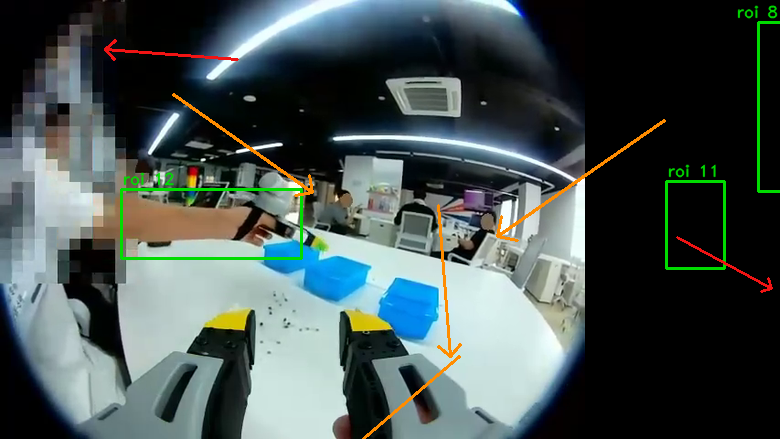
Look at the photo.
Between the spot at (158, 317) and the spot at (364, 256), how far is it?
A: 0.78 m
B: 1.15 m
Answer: A
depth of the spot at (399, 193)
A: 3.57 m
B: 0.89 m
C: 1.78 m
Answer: A
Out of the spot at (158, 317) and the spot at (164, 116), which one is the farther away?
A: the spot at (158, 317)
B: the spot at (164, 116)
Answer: B
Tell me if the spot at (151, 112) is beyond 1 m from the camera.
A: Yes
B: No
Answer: A
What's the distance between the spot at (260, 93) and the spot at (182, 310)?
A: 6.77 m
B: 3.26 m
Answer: B
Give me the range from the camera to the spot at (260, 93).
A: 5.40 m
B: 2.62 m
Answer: B
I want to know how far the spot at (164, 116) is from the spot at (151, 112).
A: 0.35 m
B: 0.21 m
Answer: A
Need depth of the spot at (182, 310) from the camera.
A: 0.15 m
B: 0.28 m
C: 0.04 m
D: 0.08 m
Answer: B
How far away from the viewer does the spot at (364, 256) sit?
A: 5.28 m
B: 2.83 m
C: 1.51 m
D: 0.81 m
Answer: D
